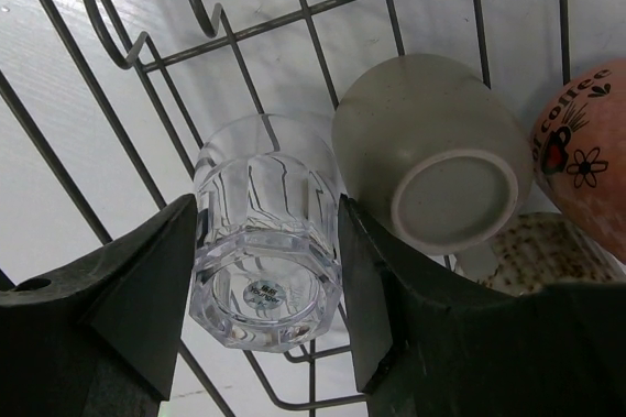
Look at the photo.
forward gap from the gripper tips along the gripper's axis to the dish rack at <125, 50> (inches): 3
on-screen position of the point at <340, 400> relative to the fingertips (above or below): below
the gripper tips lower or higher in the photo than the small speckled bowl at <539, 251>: higher
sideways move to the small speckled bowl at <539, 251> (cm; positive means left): -11
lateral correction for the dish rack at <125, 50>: left
